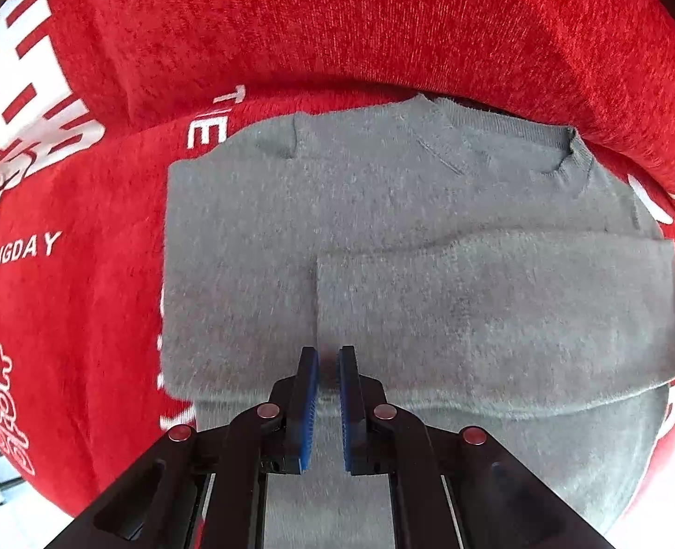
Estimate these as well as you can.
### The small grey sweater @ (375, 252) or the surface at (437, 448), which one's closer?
I'd say the surface at (437, 448).

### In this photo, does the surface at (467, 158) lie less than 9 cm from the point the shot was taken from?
No.

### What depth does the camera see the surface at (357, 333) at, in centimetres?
13 cm or so.

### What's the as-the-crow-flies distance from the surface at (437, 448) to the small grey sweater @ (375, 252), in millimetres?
Close to 106 mm.

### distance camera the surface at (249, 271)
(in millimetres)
It's roughly 148 mm from the lens.

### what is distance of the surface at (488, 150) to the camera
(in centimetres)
About 18 cm.

